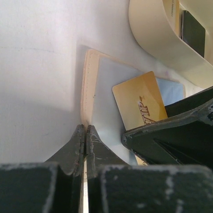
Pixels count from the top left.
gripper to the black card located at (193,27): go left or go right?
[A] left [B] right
B
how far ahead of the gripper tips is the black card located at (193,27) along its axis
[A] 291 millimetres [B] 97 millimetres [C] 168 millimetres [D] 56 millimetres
C
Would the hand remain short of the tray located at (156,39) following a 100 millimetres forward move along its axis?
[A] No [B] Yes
A
